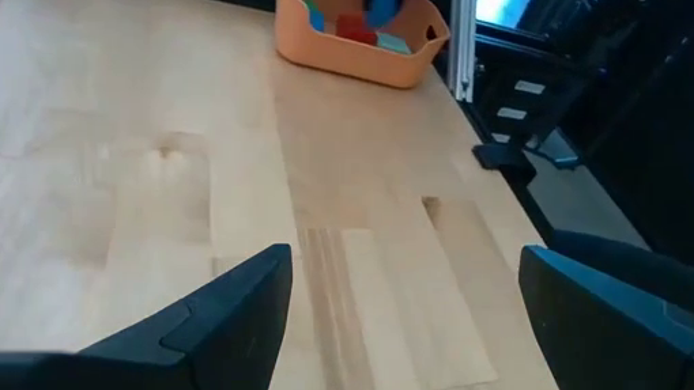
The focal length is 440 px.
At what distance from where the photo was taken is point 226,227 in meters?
0.24

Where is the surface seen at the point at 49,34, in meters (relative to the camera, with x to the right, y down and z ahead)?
(-0.208, -0.112, 0.314)

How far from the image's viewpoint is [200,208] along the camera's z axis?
9.74 inches

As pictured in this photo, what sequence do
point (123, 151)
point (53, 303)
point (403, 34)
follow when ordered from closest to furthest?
point (53, 303)
point (123, 151)
point (403, 34)

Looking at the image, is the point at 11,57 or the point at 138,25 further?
the point at 138,25

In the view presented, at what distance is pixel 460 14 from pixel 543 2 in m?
2.04

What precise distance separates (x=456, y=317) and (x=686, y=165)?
2.12 meters

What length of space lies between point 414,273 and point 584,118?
2.50m

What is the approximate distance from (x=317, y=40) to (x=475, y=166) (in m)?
0.17

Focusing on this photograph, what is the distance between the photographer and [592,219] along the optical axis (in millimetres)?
1938

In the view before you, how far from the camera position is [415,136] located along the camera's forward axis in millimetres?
367

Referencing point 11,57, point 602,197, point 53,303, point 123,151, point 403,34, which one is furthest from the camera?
point 602,197

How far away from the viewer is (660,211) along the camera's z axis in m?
1.91

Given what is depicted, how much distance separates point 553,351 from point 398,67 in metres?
0.34

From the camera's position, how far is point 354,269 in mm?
249

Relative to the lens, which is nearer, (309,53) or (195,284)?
(195,284)

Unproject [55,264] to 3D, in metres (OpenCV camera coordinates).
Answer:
(-0.130, 0.031, 0.201)

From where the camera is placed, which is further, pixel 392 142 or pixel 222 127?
pixel 392 142

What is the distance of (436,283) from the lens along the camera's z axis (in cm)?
26.0

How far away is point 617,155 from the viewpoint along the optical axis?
7.063 ft

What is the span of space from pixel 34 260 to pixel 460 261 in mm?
226

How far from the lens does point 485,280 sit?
273 mm

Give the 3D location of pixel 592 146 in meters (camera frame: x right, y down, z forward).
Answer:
(1.314, -0.262, 2.292)
